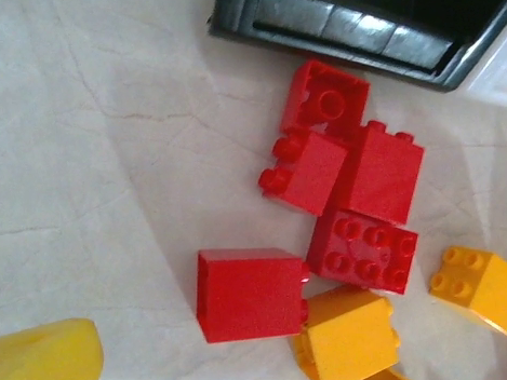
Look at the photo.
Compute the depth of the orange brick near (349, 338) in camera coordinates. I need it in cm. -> It's 18.2 cm away.
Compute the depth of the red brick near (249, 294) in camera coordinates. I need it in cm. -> It's 16.5 cm away.
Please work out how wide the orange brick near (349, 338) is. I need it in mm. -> My estimate is 50 mm.
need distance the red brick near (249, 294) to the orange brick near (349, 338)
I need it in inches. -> About 2.0 in.
